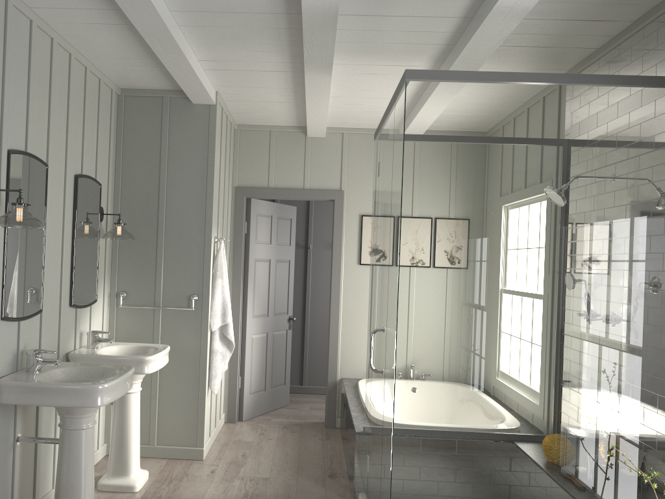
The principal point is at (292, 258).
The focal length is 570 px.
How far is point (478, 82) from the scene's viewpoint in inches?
95.8

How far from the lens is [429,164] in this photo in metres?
2.44

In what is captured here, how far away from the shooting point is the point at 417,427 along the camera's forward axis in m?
2.44

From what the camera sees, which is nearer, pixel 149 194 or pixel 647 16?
pixel 647 16

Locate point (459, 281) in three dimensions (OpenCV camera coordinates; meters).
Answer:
(0.71, 0.10, 2.43)

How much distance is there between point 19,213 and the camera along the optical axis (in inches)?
105

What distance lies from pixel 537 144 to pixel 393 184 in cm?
64

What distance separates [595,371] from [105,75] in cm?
354

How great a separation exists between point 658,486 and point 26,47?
3.60 m

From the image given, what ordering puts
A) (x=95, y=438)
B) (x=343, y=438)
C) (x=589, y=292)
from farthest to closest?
(x=343, y=438) > (x=95, y=438) > (x=589, y=292)

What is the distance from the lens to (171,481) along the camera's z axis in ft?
12.8

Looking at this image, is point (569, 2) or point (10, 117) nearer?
point (569, 2)

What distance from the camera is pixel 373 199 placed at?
3.59 metres

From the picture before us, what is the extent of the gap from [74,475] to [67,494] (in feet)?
0.34

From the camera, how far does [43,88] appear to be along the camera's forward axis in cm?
317

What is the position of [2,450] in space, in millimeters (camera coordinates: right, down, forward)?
(-1461, 969, 2896)

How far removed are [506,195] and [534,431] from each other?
100cm

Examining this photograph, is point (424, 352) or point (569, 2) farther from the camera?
point (569, 2)

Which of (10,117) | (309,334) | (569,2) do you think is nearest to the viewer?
(569,2)

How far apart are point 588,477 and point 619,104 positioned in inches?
61.9

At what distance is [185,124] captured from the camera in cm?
435

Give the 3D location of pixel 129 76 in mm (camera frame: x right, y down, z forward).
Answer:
(-1149, -1282, 4056)

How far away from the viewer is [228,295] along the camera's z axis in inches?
177
